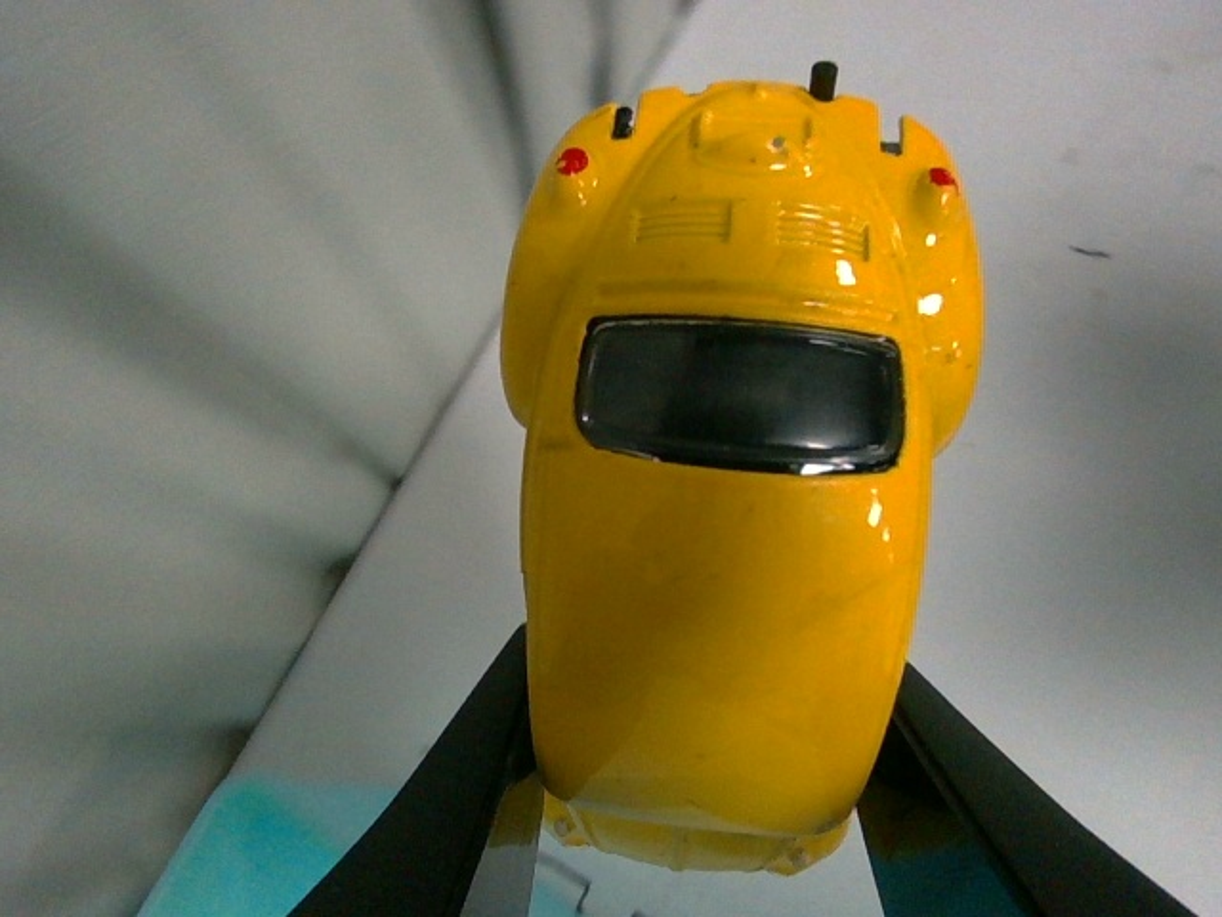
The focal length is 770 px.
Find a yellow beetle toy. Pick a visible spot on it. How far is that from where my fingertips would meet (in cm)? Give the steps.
Where the fingertips would meet: pixel (677, 630), depth ≈ 10.2 cm
Yellow beetle toy: pixel (745, 297), depth ≈ 6.5 cm
Ahead = object depth - fingertip depth = 6.5 - 10.2 = -3.7 cm
Right of the fingertips ≈ 0.3 cm
Down from the fingertips ≈ -3.6 cm
Total distance = √(ahead² + right² + down²) = √((-3.7)² + 0.3² + (-3.6)²) = 5.2 cm
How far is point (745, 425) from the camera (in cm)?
6.4
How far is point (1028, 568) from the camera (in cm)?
30.3
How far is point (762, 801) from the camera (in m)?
0.071
